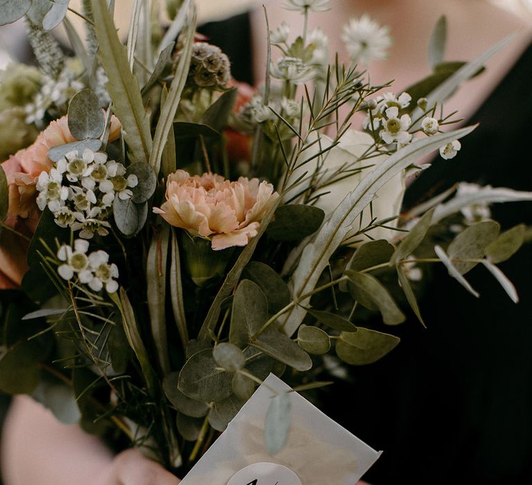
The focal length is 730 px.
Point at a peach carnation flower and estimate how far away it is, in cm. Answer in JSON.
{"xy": [217, 207], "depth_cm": 36.7}
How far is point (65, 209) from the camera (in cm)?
37.4
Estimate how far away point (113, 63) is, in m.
0.35
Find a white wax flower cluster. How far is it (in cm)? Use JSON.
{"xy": [84, 191], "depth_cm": 37.9}
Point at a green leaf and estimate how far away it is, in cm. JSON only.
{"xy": [173, 93], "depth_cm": 37.0}
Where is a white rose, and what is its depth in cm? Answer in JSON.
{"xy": [348, 183], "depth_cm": 42.2}
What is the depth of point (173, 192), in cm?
37.0
